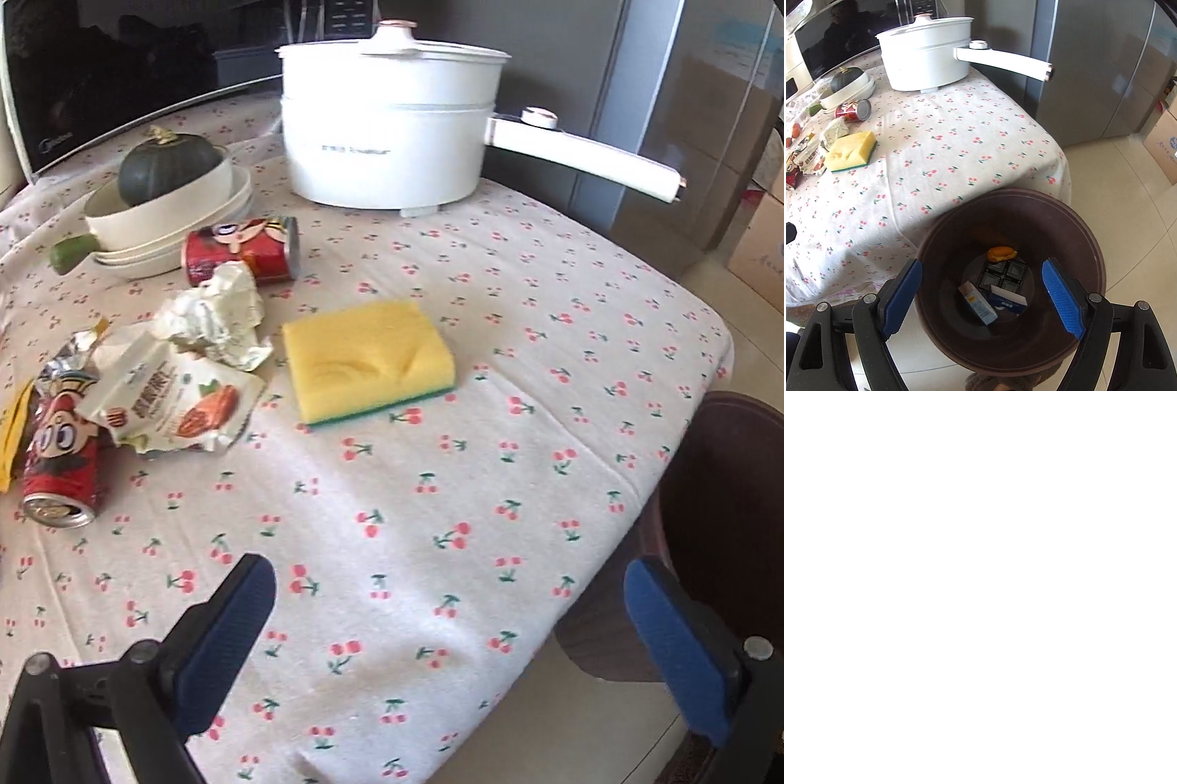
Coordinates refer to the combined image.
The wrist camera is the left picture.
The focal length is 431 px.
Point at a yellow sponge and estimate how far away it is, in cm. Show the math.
Location: (367, 367)
Endpoints: (290, 377), (442, 336)
Span in the image = sqrt((442 - 290)^2 + (377 - 336)^2) = 157 px
Physical span: about 8.7 cm
Distance from the camera = focal length * physical span / span in the image = 431 * 8.7 / 157 = 23.9 cm
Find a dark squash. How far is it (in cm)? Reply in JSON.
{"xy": [166, 188], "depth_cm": 26.2}
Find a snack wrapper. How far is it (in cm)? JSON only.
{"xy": [173, 402], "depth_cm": 22.2}
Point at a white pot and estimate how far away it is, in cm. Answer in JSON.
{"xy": [391, 133], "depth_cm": 30.2}
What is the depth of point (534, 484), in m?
0.224
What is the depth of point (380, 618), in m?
0.182
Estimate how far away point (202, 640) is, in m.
0.069
